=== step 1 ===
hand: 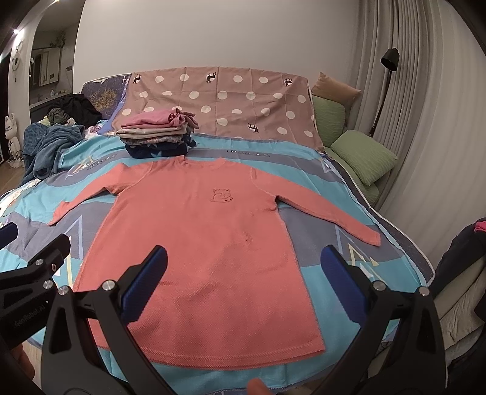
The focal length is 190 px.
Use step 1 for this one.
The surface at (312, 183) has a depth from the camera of 566 millimetres.
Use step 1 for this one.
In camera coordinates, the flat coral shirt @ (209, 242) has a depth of 288 millimetres.
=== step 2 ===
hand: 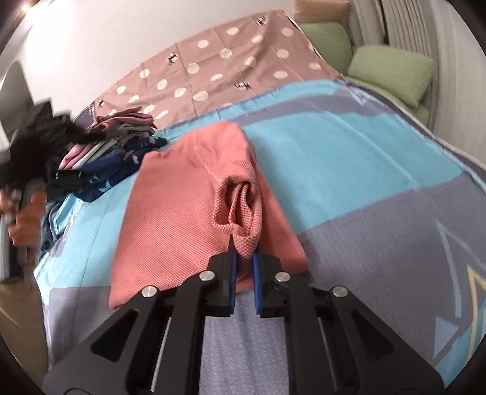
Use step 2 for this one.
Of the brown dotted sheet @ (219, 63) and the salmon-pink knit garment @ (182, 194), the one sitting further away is the brown dotted sheet.
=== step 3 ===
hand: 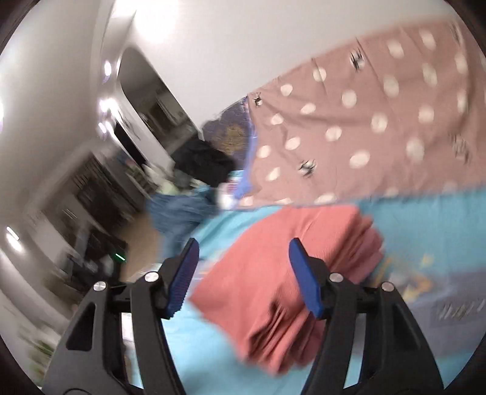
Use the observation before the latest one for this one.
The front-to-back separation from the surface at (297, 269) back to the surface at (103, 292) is 31 millimetres.
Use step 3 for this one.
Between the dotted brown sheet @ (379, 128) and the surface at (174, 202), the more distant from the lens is the surface at (174, 202).
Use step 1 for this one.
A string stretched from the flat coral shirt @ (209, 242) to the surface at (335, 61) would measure 1765 millimetres.
